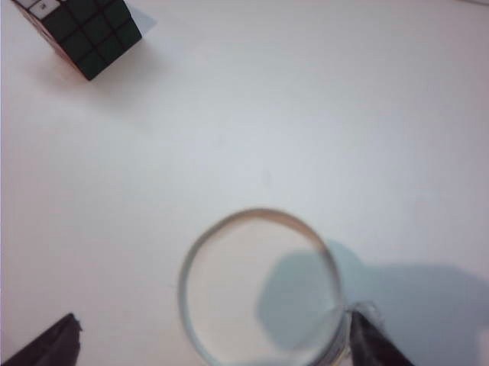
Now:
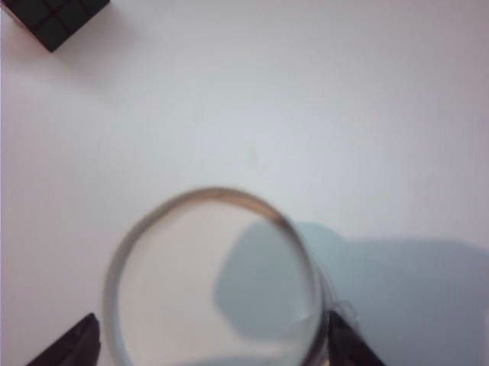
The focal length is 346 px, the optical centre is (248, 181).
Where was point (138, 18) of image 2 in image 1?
[168, 53]
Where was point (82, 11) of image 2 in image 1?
[118, 46]
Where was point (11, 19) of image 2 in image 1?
[54, 50]
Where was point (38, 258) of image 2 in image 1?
[82, 266]
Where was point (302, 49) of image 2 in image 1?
[316, 85]
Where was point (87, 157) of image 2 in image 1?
[125, 176]
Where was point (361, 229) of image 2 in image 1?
[368, 244]
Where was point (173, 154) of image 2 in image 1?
[201, 175]
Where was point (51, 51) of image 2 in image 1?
[89, 80]
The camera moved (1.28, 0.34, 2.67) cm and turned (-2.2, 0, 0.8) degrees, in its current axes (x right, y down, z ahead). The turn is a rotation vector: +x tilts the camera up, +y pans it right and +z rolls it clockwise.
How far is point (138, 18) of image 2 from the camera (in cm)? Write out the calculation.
In image 1: (168, 53)
Lens distortion: small
Without the rotation = (168, 53) rotated by (2.2, 0, -0.8) degrees = (165, 39)
Shift in x = 165 - 138 = 27 px
Pixels from centre = 165 - 248 = -83 px
Depth = (focal length * move right - pixels from centre * move ahead) / shift = (346 * 1.28 - (-83) * 2.67) / 27 = (442.88 - (-221.61)) / 27 = 664.49 / 27 = 24.6 cm
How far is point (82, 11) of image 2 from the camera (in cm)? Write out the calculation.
In image 1: (118, 46)
Lens distortion: small
Without the rotation = (118, 46) rotated by (2.2, 0, -0.8) degrees = (114, 32)
Shift in x = 114 - 82 = 32 px
Pixels from centre = 114 - 248 = -134 px
Depth = (focal length * move right - pixels from centre * move ahead) / shift = (346 * 1.28 - (-134) * 2.67) / 32 = (442.88 - (-357.78)) / 32 = 800.66 / 32 = 25.0 cm
